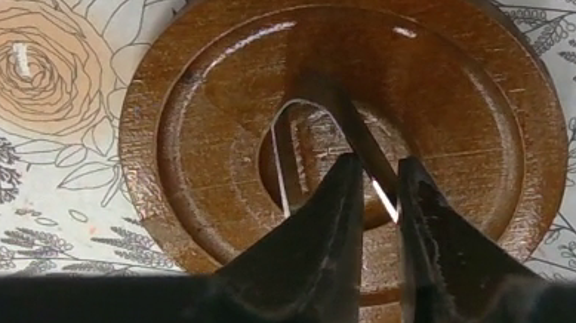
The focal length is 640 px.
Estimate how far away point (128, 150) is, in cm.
15.7
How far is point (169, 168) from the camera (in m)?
0.160
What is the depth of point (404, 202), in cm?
12.7
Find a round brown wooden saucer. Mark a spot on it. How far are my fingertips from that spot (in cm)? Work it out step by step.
Where the fingertips would meet: pixel (380, 169), depth: about 14.9 cm
Round brown wooden saucer: pixel (348, 15), depth: about 14.1 cm
Ahead = object depth - fingertip depth = 14.1 - 14.9 = -0.8 cm
Right of the fingertips: about -0.7 cm
Down from the fingertips: about -3.5 cm
Straight-line distance = sqrt(ahead^2 + right^2 + down^2) = sqrt((-0.8)^2 + (-0.7)^2 + (-3.5)^2) = 3.7 cm
